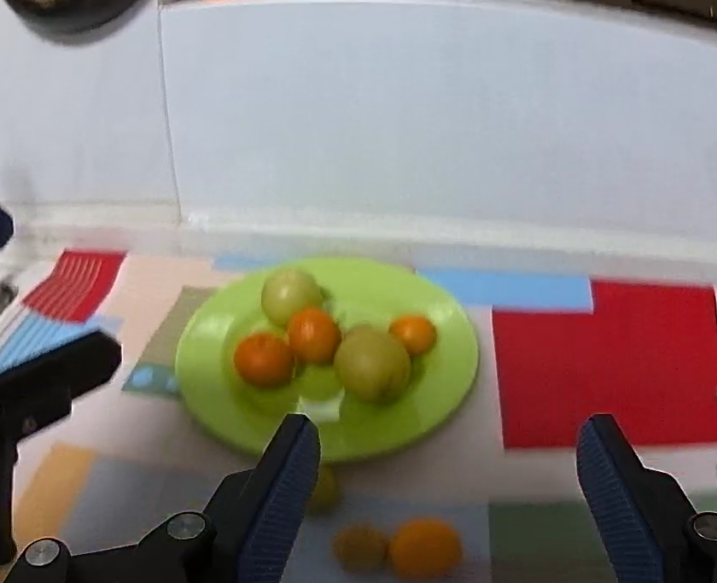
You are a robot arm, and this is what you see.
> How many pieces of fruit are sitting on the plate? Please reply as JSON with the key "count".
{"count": 5}
> Give me the range from the camera to the bright patchwork mat at 620,369. Tell me briefly.
Roughly 36cm.
> Measure the bright patchwork mat at 620,369 to the spot at 321,548, straight line. Tell me briefly.
Around 26cm.
> Please give distance of the spot at 606,37 from the spot at 392,78. Tell me briefly.
Looks like 18cm.
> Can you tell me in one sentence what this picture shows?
A robot's dark gripper fingers reach toward a green plate of orange and green fruit on a colorful patchwork-patterned surface, with more fruit lying in front of it and a pale wall behind.
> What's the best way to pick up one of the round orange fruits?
Grip it gently around its sides.
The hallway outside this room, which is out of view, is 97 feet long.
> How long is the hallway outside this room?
97 feet
